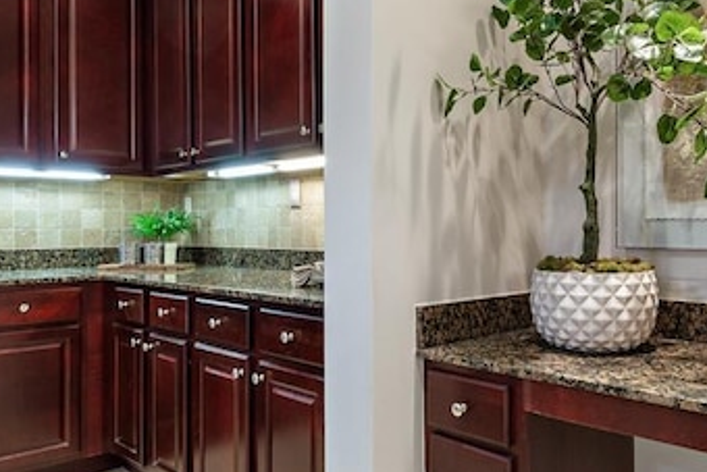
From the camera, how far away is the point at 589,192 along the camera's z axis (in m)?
1.49

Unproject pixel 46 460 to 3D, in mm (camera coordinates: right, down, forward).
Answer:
(-1242, 929, 2867)

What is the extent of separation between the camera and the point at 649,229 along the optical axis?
63.8 inches

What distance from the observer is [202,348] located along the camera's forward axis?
2368mm

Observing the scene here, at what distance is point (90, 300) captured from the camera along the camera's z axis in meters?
2.97

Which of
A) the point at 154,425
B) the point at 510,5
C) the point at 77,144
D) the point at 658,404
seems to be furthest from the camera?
the point at 77,144

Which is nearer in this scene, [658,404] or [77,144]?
[658,404]

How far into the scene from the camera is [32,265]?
11.1ft

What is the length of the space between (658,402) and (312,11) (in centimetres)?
171

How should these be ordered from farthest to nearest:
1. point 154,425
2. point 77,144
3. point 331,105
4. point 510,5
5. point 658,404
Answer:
point 77,144
point 154,425
point 331,105
point 510,5
point 658,404

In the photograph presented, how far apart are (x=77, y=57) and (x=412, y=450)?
245 centimetres

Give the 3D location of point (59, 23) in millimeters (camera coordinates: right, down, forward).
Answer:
(-1270, -932, 3079)

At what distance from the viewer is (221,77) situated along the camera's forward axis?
274 centimetres

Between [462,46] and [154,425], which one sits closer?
[462,46]

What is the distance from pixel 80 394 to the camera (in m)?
2.95

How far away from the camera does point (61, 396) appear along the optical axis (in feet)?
9.53

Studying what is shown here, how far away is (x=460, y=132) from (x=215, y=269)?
1957 millimetres

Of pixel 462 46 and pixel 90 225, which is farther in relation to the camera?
pixel 90 225

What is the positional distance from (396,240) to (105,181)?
8.18 feet

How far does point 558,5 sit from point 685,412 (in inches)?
35.5

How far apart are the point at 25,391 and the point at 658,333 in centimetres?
246

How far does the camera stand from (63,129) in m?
3.11

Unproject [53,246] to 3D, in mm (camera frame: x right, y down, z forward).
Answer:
(-1460, 54, 3453)
